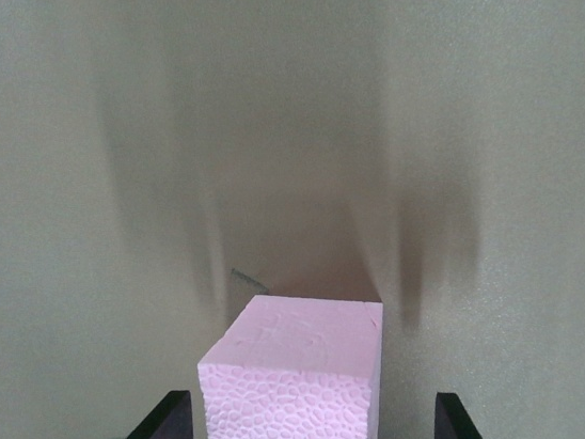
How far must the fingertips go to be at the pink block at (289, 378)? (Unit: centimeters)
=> ~4.3 centimeters.
